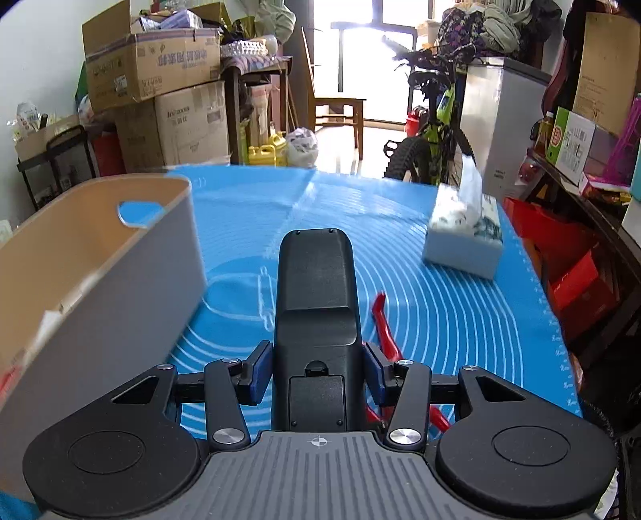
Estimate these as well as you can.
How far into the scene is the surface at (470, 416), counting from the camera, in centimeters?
6.0 centimeters
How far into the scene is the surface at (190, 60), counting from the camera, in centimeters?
76.3 centimeters
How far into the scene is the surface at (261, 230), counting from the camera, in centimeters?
38.5 centimeters
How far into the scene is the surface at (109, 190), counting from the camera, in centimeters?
26.4 centimeters
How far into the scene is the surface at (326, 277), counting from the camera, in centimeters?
14.0 centimeters
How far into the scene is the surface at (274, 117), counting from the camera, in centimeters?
164.9 centimeters
